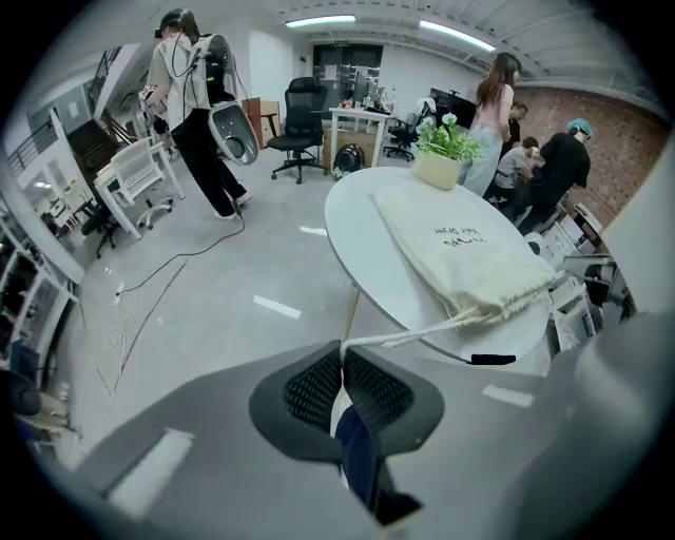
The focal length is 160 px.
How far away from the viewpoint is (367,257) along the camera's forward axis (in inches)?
7.56

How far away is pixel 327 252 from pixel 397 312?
36.34 inches

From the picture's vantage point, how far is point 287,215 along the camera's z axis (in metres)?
1.259

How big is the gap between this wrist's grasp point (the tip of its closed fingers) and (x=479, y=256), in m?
0.216

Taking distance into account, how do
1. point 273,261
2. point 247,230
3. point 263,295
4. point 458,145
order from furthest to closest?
point 247,230 > point 273,261 > point 263,295 > point 458,145

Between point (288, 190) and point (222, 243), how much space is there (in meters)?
0.848

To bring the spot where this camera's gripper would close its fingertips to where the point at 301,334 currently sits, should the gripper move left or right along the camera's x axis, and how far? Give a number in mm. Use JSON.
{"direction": "left", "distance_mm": 196}

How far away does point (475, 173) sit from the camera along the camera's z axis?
38.47 inches

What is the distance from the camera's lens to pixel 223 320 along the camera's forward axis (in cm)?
72.6

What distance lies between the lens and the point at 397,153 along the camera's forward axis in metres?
2.792

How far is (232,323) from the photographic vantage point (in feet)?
2.375

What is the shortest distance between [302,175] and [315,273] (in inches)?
55.66

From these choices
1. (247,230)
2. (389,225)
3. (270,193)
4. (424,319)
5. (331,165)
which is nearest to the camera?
(424,319)

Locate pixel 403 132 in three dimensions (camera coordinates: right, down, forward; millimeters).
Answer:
(1116, -2320, 2189)

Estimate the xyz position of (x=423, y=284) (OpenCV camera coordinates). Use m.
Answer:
(0.098, 0.022, 0.172)

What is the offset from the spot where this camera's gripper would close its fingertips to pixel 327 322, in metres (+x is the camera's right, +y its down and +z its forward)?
(-0.068, 0.238, 0.673)

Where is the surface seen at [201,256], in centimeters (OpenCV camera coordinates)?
(-100.0, -6.0, 94.9)

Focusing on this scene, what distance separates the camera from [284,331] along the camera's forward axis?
2.411ft

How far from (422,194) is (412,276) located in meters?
0.231

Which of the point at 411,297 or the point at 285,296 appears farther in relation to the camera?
the point at 285,296

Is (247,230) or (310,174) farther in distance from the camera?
(310,174)

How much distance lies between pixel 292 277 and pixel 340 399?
0.678 meters

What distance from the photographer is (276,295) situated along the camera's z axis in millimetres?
845

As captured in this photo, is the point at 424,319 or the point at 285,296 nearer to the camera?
the point at 424,319

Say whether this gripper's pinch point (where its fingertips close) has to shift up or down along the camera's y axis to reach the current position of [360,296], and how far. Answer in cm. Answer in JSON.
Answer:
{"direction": "down", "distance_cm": 12.6}

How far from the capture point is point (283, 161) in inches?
79.34

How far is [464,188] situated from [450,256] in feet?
1.261
